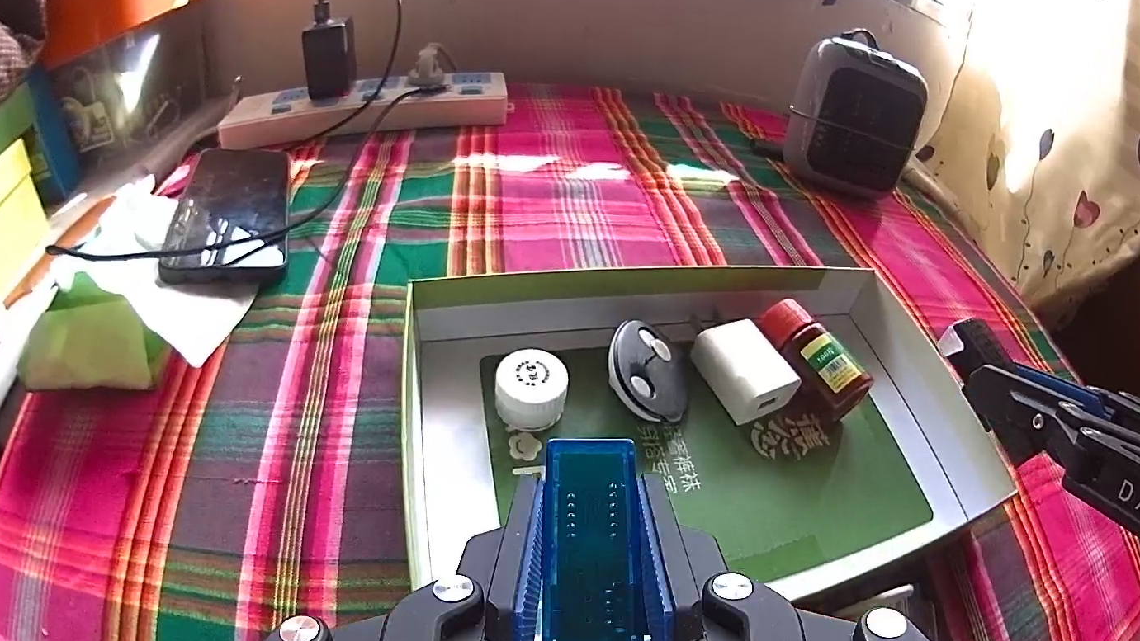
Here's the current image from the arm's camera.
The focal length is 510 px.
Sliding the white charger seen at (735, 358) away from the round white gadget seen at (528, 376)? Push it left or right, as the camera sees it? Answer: right
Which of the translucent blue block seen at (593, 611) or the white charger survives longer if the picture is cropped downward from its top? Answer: the translucent blue block
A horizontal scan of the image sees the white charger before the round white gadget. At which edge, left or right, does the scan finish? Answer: left
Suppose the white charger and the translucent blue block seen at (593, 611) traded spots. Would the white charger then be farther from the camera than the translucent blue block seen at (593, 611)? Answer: no
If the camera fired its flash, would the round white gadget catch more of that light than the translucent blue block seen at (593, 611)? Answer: no
